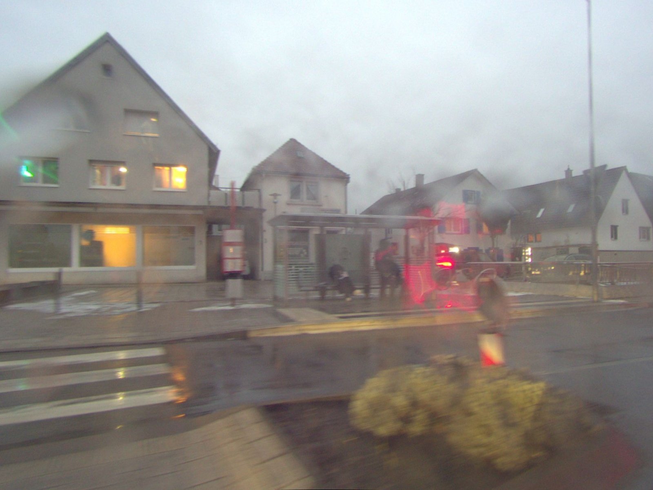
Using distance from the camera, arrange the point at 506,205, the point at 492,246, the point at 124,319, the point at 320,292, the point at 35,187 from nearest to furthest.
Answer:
the point at 124,319
the point at 320,292
the point at 35,187
the point at 506,205
the point at 492,246

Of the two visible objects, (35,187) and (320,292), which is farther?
(35,187)

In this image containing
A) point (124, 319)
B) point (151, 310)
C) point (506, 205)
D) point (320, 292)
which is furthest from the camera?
point (506, 205)

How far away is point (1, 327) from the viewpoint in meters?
7.41

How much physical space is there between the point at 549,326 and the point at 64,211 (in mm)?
22088

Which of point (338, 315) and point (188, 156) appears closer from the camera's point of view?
point (338, 315)

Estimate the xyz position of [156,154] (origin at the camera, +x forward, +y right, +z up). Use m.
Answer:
(21.80, -9.17, 4.71)

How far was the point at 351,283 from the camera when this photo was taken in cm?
1169

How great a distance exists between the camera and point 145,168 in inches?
852

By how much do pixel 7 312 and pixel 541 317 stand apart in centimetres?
1218

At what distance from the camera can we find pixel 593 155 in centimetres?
1122

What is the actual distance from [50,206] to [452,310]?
1945 cm

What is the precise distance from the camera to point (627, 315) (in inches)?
487

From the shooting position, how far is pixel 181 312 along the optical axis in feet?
30.0

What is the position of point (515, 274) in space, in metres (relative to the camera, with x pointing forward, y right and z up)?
(17.81, 8.42, -1.27)

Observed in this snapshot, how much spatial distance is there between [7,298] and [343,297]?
381 inches

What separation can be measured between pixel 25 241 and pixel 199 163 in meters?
9.27

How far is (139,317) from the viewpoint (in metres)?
8.54

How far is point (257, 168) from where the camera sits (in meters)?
23.9

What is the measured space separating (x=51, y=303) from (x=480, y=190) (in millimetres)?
29493

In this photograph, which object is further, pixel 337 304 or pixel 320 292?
pixel 320 292

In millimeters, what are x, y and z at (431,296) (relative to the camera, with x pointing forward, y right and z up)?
(11835, 3109, -1452)

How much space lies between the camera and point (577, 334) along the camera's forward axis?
709cm
